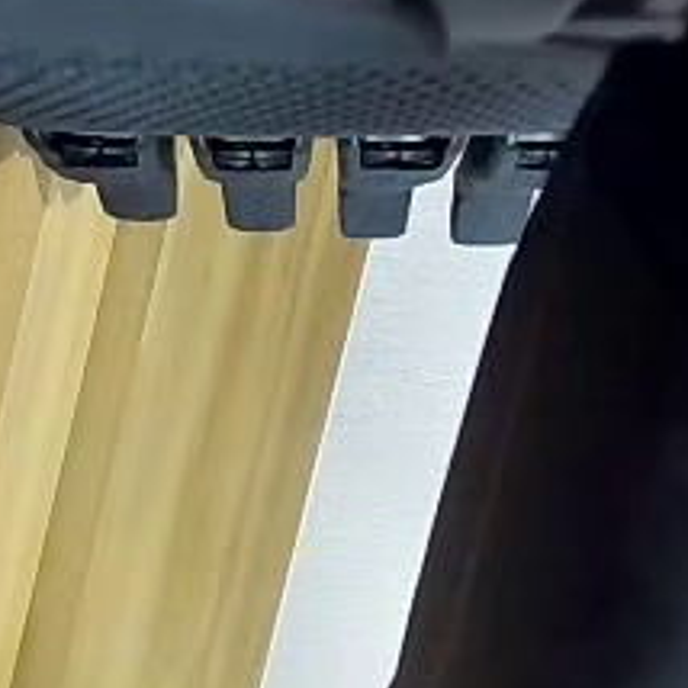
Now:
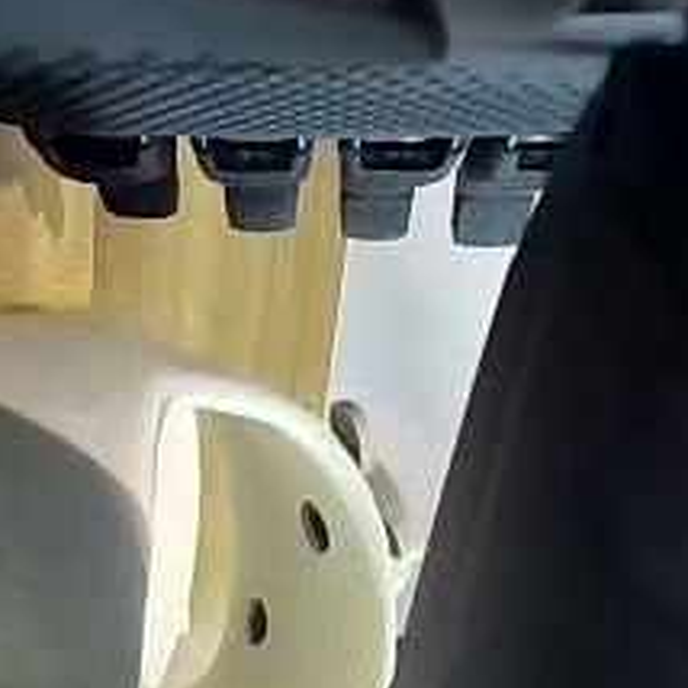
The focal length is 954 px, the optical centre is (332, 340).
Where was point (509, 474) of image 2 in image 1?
on the gripper
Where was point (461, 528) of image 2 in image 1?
on the gripper
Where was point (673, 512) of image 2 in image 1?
on the gripper
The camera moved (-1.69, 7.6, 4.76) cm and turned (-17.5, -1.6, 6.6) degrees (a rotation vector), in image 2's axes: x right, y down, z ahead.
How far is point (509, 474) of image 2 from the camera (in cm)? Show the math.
Same point in image 1: it moves with the camera, so can't triangulate
Depth by eye ≈ 5.7 cm
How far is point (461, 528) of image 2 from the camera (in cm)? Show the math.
Same point in image 1: it moves with the camera, so can't triangulate
Depth by eye ≈ 6.4 cm
